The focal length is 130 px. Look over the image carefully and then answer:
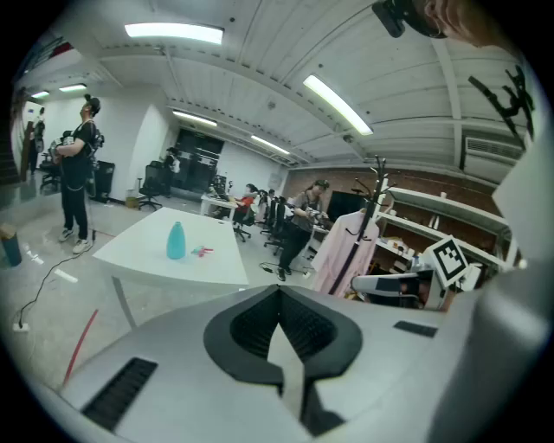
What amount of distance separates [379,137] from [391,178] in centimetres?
88.7

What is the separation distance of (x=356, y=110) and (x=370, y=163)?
5.387 feet

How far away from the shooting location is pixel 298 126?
110.71 inches

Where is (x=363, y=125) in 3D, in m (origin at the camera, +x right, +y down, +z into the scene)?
(1.346, -1.495, 1.527)

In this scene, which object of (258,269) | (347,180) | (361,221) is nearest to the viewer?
(361,221)

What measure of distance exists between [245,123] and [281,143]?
1.285 m

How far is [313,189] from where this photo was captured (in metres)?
1.736

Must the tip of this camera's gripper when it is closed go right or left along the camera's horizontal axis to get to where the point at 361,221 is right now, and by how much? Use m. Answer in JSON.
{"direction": "right", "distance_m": 0.785}

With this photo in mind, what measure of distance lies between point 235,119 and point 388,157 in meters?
4.187

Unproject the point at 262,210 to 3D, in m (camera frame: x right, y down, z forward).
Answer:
(-0.313, -0.266, 3.005)

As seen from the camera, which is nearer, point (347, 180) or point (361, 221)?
point (361, 221)

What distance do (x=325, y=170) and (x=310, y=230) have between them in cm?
298.9

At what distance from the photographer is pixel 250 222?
2.990m

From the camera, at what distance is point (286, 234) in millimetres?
2891

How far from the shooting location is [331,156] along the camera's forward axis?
140.02 inches

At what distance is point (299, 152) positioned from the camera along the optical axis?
401.7 centimetres

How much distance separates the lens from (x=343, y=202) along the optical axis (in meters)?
2.821

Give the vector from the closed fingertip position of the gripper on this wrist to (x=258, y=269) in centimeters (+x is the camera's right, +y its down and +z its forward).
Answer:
(-31.2, 75.8, 203.2)

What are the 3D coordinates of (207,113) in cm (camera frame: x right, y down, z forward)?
(-200.8, -317.2, 289.3)

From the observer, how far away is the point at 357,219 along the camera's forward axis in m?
1.089

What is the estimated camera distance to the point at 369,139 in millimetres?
2112

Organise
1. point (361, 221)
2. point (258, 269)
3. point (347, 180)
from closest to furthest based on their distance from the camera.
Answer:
point (361, 221)
point (258, 269)
point (347, 180)

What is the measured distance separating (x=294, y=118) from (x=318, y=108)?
0.736 meters

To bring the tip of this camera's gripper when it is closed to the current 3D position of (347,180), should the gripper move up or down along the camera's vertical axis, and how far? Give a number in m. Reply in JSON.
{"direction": "up", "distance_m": 1.162}
